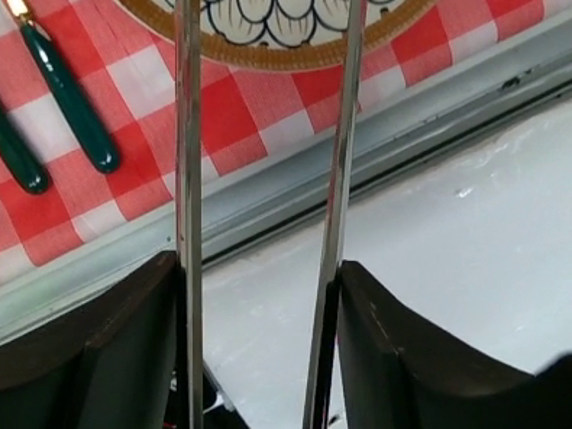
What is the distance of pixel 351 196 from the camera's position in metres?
0.34

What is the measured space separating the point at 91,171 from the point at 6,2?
90 millimetres

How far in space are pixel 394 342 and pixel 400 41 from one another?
0.804 ft

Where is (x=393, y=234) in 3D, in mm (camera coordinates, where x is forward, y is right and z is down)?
(356, 67, 12)

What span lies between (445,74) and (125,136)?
0.18 meters

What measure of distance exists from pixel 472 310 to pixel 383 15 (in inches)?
8.51

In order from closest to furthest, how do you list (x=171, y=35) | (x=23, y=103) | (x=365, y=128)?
(x=171, y=35) → (x=23, y=103) → (x=365, y=128)

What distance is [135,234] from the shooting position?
1.046 feet

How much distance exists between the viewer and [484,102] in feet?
1.11

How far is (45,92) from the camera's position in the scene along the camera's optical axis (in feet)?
0.92

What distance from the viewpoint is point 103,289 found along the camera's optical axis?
0.33m

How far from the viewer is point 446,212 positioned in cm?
35.8

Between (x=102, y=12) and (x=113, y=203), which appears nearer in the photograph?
(x=102, y=12)

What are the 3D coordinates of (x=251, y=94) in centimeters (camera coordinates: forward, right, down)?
(29.6, -1.8, -6.2)

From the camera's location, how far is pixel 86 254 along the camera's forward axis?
317mm

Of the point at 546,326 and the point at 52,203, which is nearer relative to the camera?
the point at 52,203

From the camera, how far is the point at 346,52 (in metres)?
0.27

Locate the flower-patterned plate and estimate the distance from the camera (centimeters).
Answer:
[280,9], 27.8 centimeters
